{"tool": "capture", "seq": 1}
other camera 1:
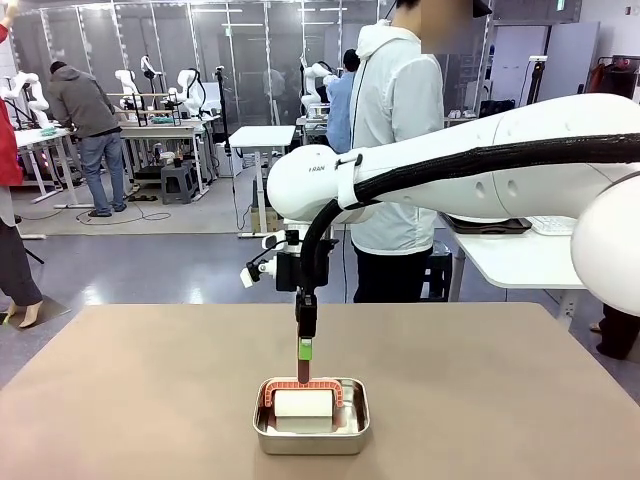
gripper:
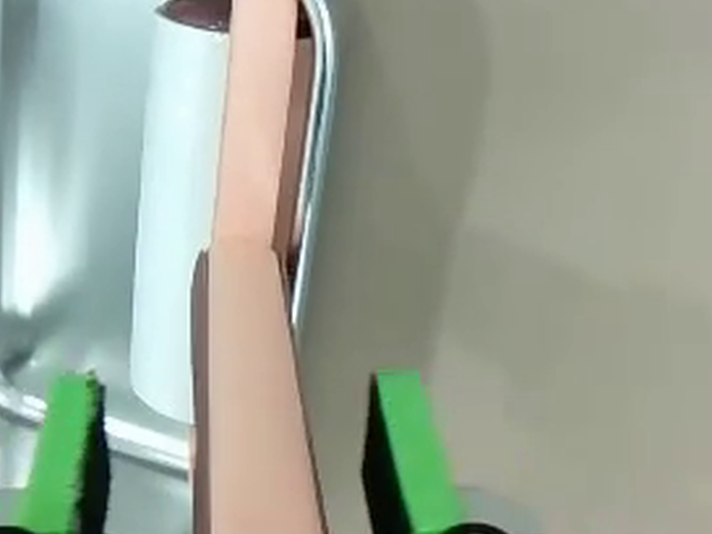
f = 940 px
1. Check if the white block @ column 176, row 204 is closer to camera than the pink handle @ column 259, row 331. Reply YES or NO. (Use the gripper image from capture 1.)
NO.
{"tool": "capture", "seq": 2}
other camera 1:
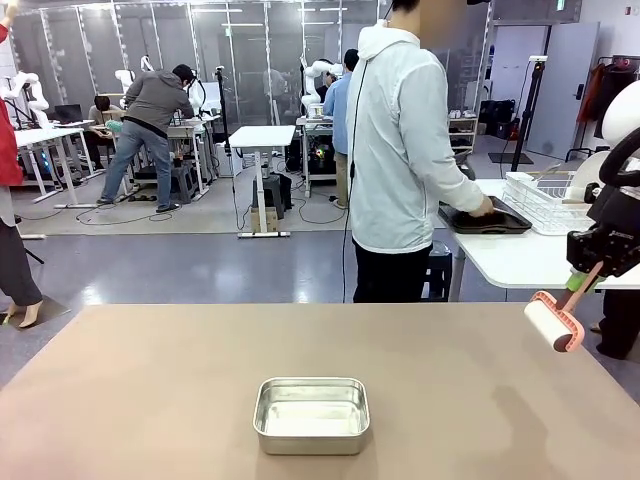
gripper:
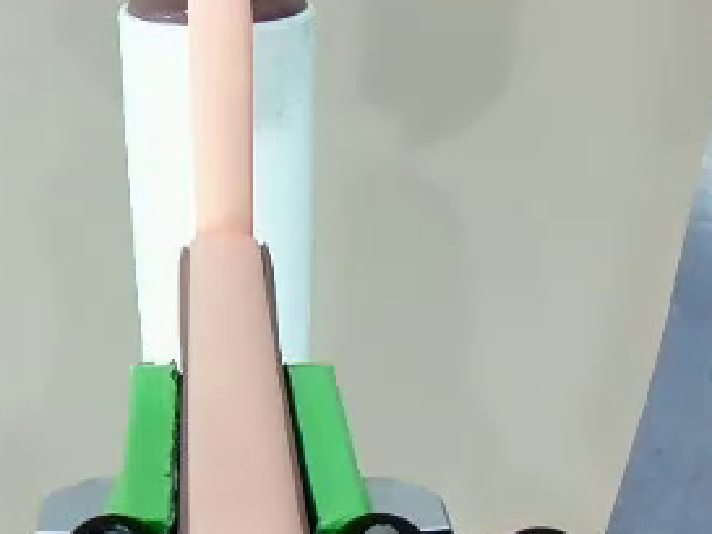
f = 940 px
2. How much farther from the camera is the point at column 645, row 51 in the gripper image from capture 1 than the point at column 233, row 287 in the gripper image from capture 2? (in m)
0.054 metres.
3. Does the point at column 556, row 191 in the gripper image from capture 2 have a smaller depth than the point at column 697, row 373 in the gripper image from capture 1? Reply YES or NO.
NO.
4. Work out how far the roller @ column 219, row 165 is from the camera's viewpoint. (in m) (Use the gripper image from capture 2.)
~0.183 metres.
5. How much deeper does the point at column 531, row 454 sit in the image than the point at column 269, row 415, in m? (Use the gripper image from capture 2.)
~0.261 metres.
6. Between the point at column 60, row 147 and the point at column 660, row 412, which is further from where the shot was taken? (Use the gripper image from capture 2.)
The point at column 660, row 412.
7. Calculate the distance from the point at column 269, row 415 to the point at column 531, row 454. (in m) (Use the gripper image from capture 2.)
~0.282 metres.
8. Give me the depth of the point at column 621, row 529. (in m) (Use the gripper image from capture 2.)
~1.470 metres.
